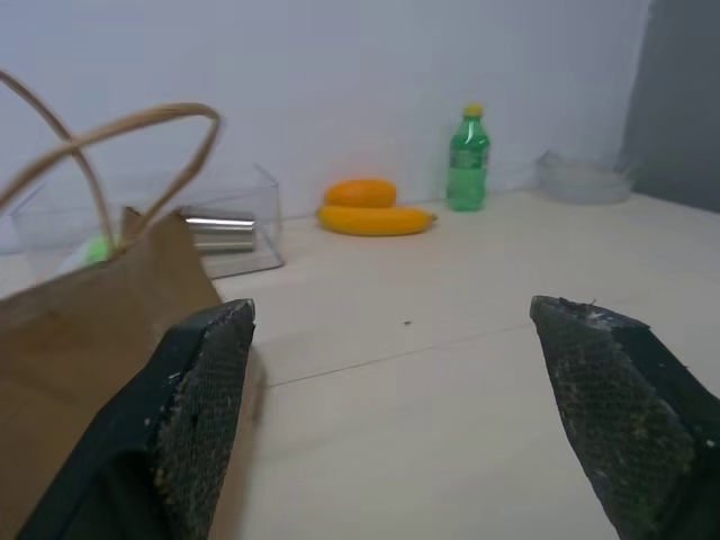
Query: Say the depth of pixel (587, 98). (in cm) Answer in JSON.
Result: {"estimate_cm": 81.3}
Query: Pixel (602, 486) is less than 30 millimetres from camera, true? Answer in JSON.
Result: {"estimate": false}
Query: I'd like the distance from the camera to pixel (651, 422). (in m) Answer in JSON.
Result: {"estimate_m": 0.063}
